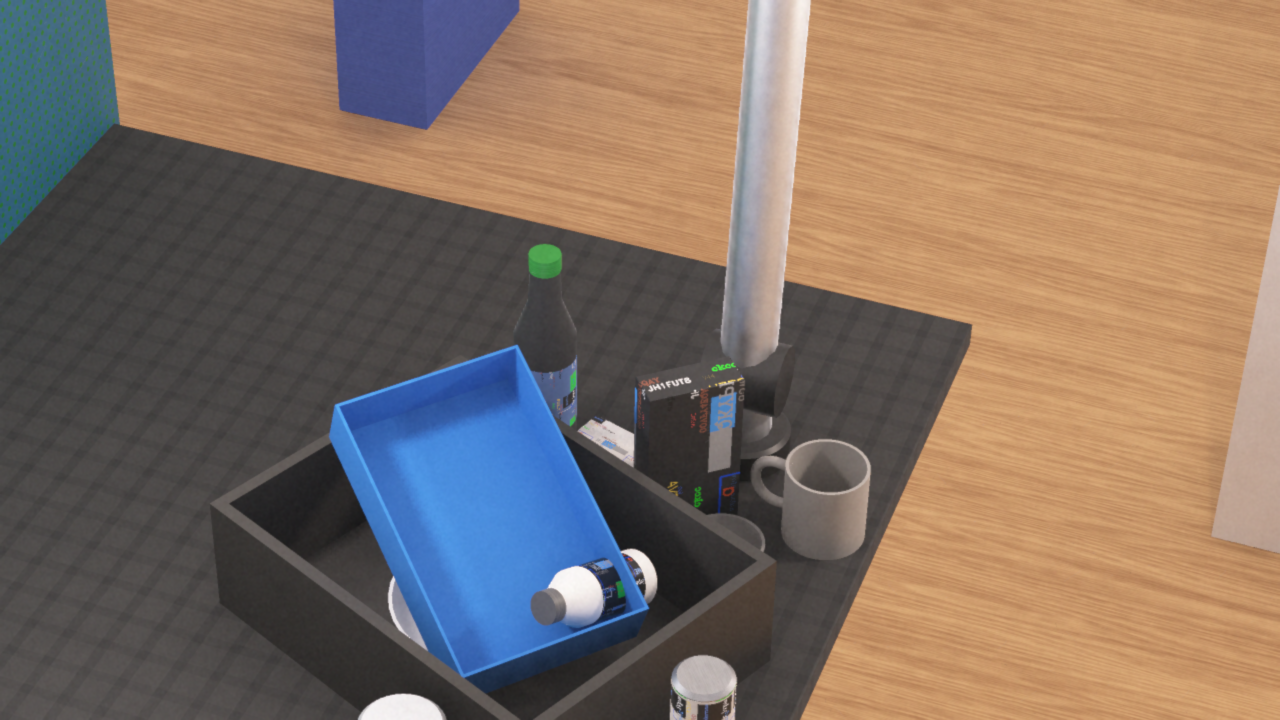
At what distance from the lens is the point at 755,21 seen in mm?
2452

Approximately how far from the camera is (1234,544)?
13.194 ft

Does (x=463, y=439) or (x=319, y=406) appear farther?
(x=319, y=406)

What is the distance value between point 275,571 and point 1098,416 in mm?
2060

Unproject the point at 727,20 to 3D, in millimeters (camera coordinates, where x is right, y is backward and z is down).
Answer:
(158, -5101, -614)

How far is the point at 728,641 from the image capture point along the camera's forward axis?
2.435 meters

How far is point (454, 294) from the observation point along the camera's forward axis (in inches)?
114.87

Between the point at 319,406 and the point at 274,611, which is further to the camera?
the point at 319,406

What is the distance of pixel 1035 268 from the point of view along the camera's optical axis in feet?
14.860

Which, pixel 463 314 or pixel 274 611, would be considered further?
pixel 463 314

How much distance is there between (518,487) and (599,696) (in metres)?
0.253

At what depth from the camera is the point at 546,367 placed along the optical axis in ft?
8.636

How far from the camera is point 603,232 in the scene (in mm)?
4584

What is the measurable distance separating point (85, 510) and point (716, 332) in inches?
24.23

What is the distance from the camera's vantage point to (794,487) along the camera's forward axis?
8.454 ft

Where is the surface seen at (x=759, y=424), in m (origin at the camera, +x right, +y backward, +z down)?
(0.113, -2.677, 0.061)

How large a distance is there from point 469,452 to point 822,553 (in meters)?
0.350
